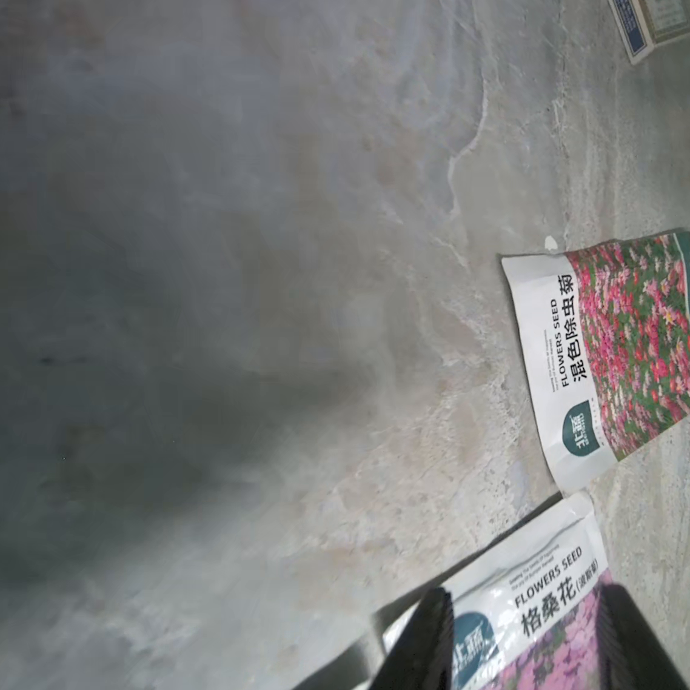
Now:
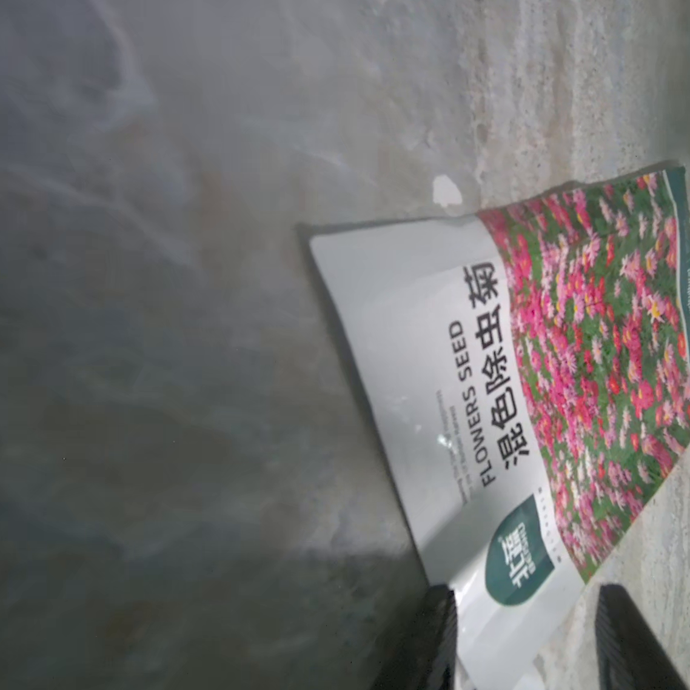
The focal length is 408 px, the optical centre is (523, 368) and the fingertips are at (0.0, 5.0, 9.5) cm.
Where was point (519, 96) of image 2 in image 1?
[586, 198]
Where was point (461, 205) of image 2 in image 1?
[557, 249]
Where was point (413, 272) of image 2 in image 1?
[536, 275]
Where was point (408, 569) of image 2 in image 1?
[529, 412]
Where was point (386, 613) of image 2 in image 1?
[519, 429]
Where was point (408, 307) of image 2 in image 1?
[534, 289]
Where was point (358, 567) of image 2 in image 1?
[510, 401]
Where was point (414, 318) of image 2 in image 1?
[536, 294]
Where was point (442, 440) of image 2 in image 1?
[545, 355]
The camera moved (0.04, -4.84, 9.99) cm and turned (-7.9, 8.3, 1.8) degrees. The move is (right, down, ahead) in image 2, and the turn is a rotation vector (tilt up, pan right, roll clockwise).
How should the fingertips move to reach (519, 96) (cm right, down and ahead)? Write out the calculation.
In image 1: (586, 198)
Lens distortion: small, but non-square pixels can throw off triangulation
Depth by eye: about 11.2 cm
Right of the camera: about -0.1 cm
Down from the camera: about -7.0 cm
From the fingertips = (right, down, depth) - fingertips = (-0.1, -7.0, 11.2) - (0.0, 5.0, 9.5) = (-0.1, -12.0, 1.7) cm
Between the fingers? no
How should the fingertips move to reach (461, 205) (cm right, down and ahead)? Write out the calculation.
In image 1: (557, 249)
Lens distortion: small
With the camera's turn undone = (557, 249) rotated by (7.9, -8.3, -1.8) degrees = (493, 185)
Shift in x = 493 - 461 = 32 px
Pixels from centre = 493 - 523 = -30 px
Depth = (focal length * move right - pixels from centre * move ahead) / shift = (408 * 0.04 - (-30) * 9.99) / 32 = (16.32 - (-299.7)) / 32 = 316.02 / 32 = 9.9 cm
Right of the camera: about -1.5 cm
Down from the camera: about -3.7 cm
From the fingertips = (right, down, depth) - fingertips = (-1.5, -3.7, 9.9) - (0.0, 5.0, 9.5) = (-1.5, -8.7, 0.4) cm
Between the fingers? no
